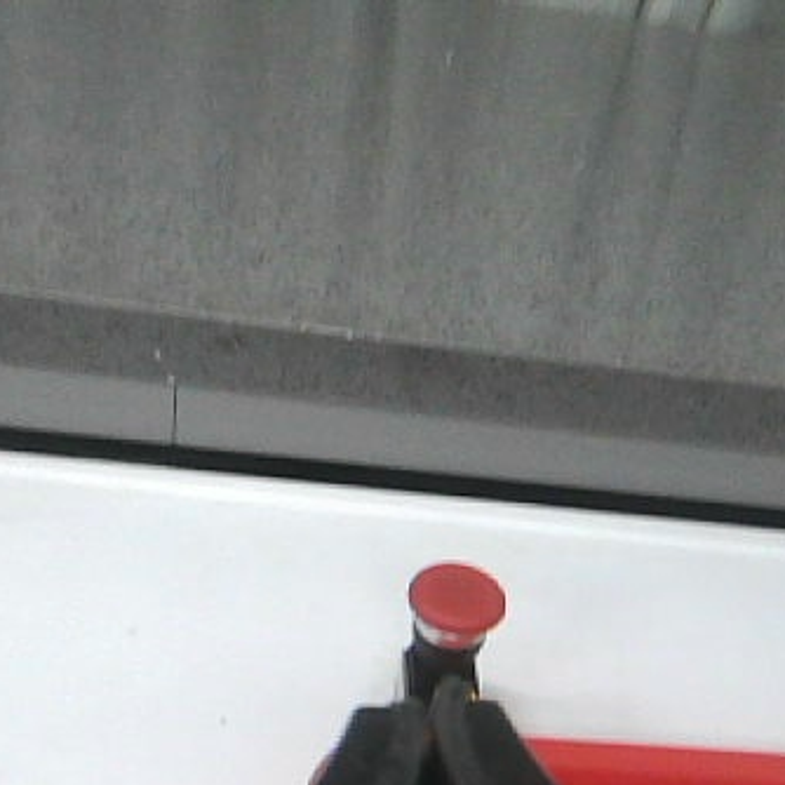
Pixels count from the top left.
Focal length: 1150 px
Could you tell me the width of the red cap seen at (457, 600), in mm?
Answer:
36
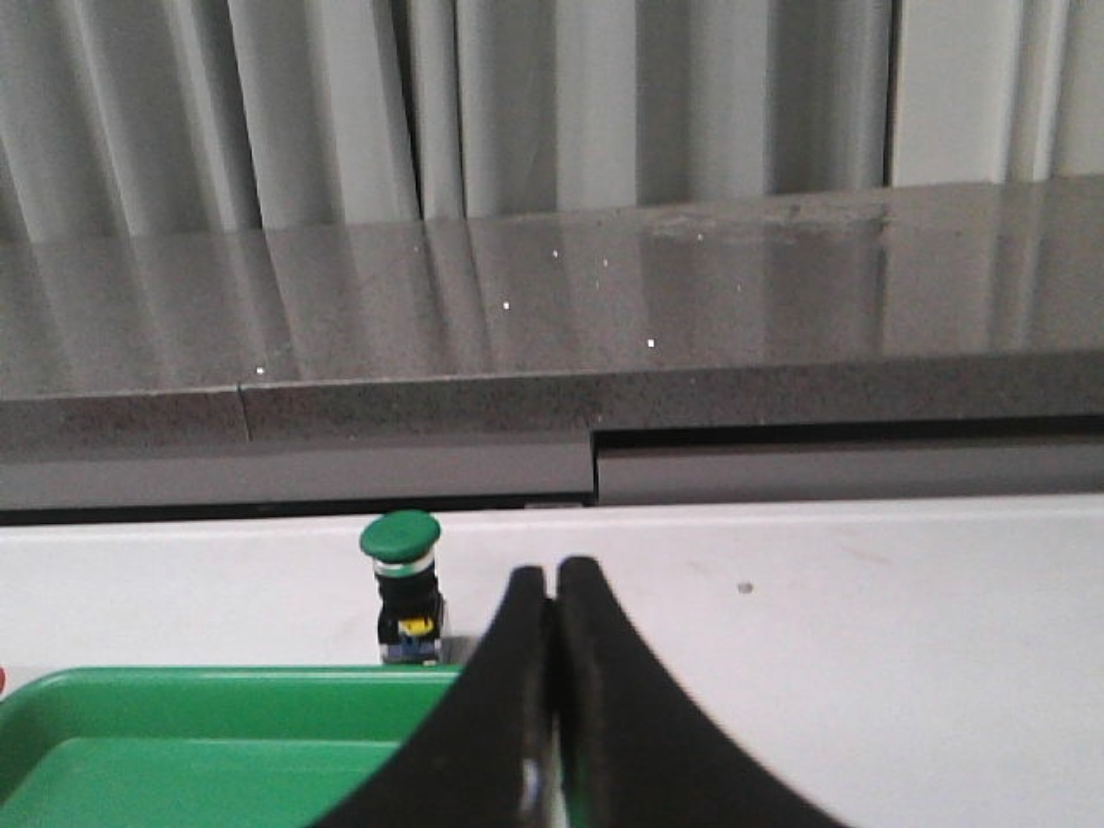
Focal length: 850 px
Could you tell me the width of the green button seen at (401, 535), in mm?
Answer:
36
